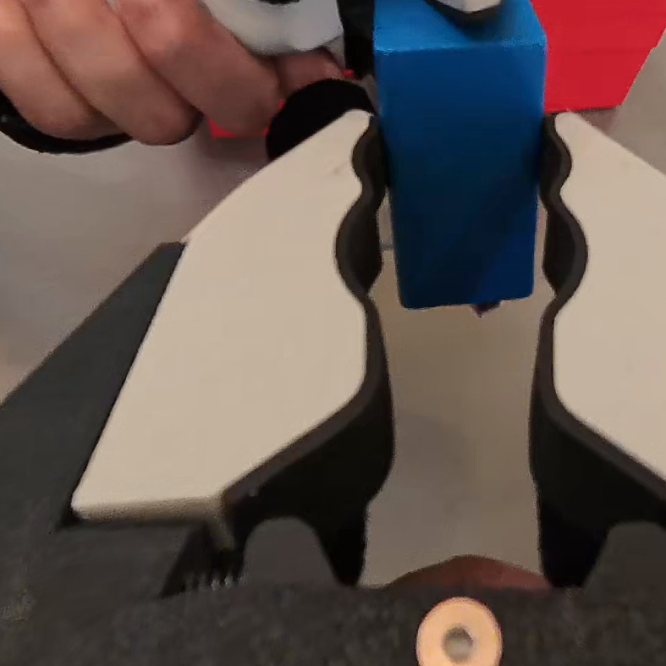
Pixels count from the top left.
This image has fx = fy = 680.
Q1. Is the solid blue rectangular plastic block at (x=460, y=152) in excess of 20 cm from the lens?
A1. No

Q2. Is the distance from the camera to the spot at pixel (x=318, y=558) greater than the distance to the spot at pixel (x=149, y=56)?
A2. No

Q3. Looking at this photo, what's the depth of the red plastic bin at (x=605, y=2) in cm?
A3. About 32.8 cm

Q4. closer to camera: the spot at pixel (x=58, y=339) or the spot at pixel (x=645, y=411)?
A4. The spot at pixel (x=645, y=411)

Q5. In this picture, how far from the camera is the spot at pixel (x=250, y=522) in cm?
A5. About 7.1 cm

Q6. Which is at a greater distance from the camera, the spot at pixel (x=563, y=549) or the spot at pixel (x=644, y=268)?
A6. The spot at pixel (x=563, y=549)

